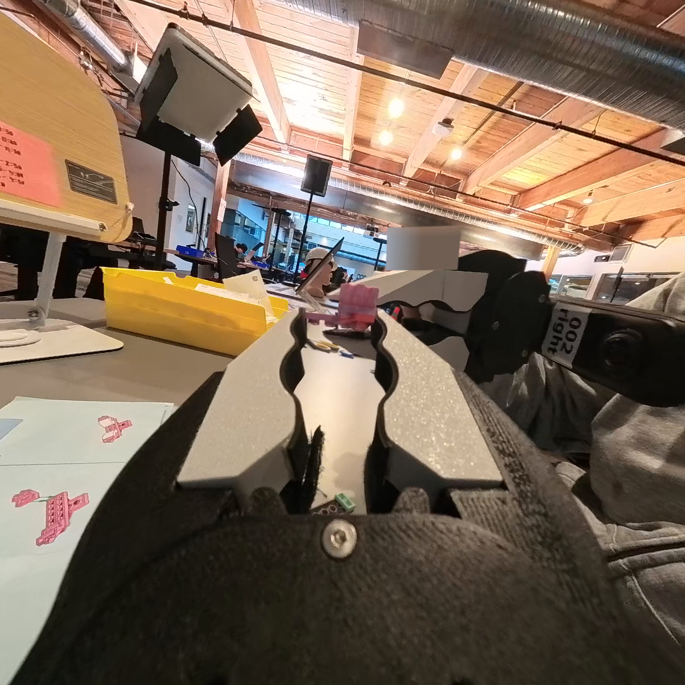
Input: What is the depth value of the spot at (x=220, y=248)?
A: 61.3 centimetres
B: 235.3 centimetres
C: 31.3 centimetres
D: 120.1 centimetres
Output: B
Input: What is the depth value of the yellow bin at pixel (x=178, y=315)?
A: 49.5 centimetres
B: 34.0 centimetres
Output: A
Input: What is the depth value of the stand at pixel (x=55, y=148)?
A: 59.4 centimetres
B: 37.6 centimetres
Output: B
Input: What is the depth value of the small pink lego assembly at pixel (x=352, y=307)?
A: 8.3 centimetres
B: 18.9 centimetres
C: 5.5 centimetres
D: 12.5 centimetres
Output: D
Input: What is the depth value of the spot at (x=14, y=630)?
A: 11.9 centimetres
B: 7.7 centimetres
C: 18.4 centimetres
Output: A
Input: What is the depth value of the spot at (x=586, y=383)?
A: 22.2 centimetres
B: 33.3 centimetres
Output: B
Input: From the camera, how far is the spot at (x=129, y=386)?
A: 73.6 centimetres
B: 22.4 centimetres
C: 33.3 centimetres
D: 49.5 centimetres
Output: C
